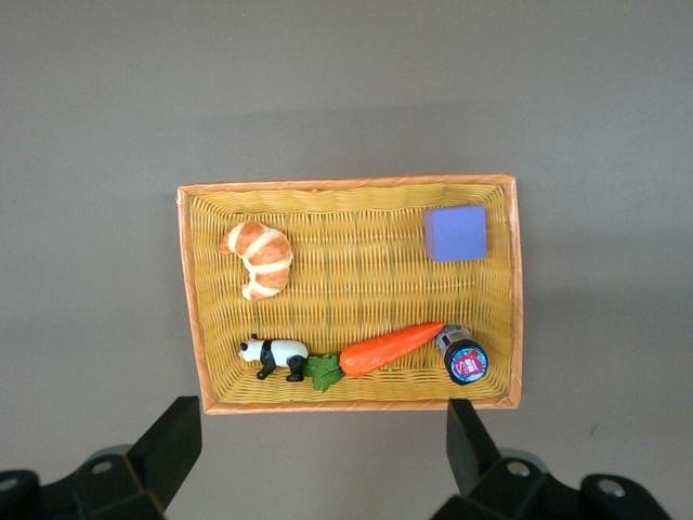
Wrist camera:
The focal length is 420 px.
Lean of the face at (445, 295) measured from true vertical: 89 degrees
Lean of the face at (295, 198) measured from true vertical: 27 degrees
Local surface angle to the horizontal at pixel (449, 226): 1 degree
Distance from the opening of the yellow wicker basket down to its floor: 0.062 m
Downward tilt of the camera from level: 83 degrees
